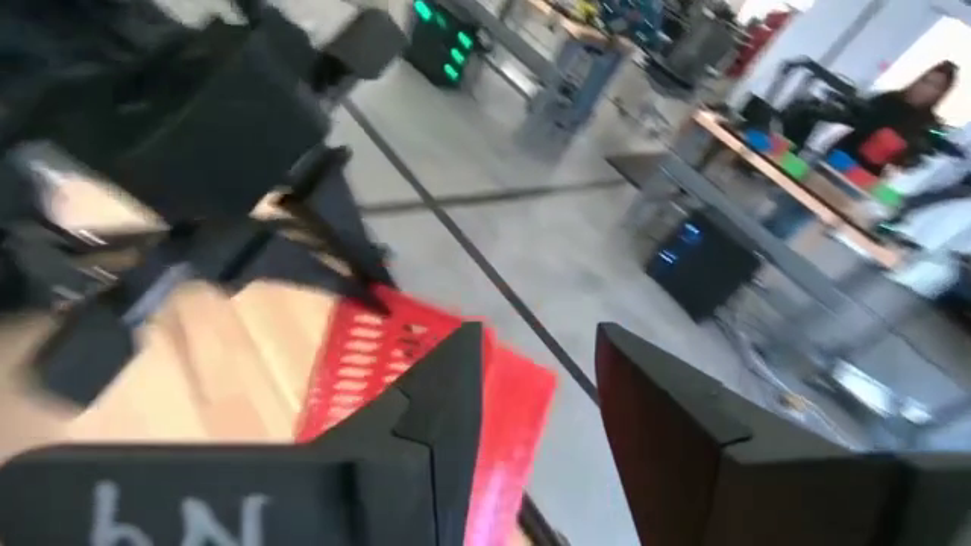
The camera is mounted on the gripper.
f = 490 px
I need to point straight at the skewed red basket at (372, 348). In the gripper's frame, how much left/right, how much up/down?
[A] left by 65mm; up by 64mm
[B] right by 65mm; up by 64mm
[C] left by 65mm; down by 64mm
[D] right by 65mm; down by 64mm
[C]
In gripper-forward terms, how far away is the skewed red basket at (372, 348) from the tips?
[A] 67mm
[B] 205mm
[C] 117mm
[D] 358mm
[C]
